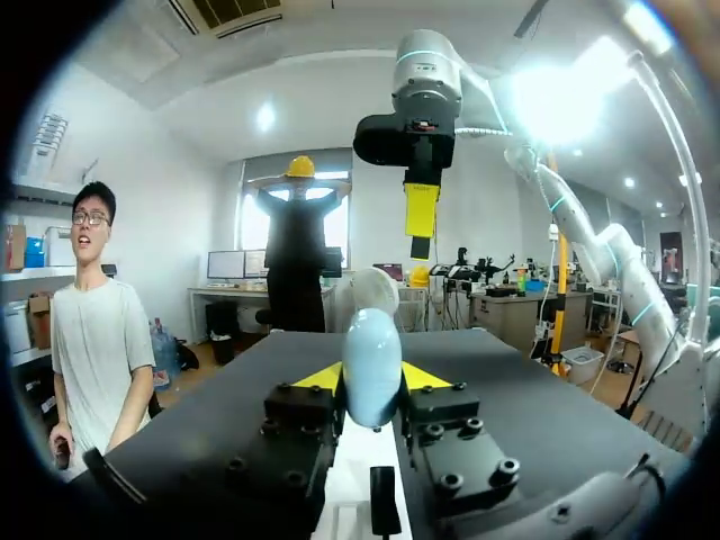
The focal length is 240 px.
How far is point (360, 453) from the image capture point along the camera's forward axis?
0.672ft

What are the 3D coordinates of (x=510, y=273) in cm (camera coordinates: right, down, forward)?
(174.7, -1.5, 260.0)

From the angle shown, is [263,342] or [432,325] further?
[432,325]

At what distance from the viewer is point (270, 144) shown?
2454mm

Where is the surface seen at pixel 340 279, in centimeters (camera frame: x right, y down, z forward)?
(-35.0, 5.1, 273.7)

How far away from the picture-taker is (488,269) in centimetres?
171.9

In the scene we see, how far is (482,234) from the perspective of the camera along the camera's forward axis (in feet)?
8.928

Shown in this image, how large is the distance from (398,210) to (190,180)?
8.531 ft

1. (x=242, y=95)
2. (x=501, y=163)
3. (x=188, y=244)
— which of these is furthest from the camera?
(x=501, y=163)

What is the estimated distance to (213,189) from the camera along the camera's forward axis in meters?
2.476

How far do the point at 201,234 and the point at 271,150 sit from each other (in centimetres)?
139.2

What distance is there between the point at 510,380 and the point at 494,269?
1584 millimetres

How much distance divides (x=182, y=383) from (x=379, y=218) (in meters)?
2.710

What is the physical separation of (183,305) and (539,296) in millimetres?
3425

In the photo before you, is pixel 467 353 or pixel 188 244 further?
pixel 188 244

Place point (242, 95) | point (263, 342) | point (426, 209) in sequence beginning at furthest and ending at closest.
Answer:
point (242, 95) → point (263, 342) → point (426, 209)

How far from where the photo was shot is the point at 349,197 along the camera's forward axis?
110.82 inches

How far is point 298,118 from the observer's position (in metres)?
2.043

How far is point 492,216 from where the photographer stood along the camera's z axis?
271.0cm

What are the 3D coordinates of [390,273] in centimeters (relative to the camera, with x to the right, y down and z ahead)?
(22.0, -1.3, 255.5)

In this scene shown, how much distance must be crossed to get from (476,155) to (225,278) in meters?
3.571

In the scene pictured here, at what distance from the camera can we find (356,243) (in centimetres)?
282.7
